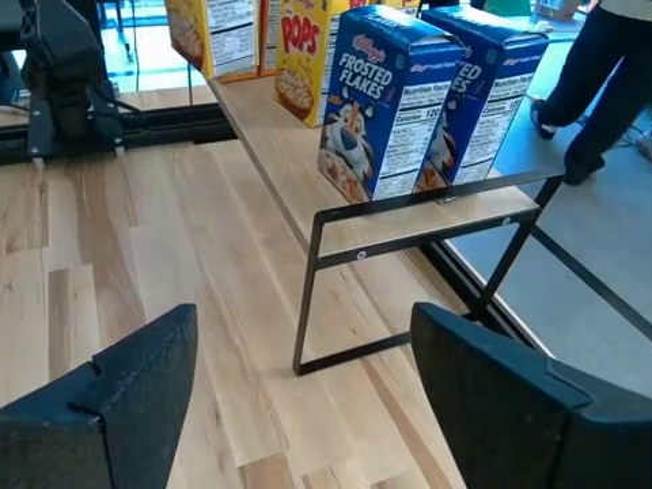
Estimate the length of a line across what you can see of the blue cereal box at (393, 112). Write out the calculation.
Actual size ≈ 8.0 cm
Endpoints: (328, 89), (434, 128)
Size in pixels = √((434 - 328)² + (128 - 89)²) = 113 px
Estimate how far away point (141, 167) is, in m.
0.611
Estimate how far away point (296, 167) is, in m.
0.370
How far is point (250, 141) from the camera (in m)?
0.395
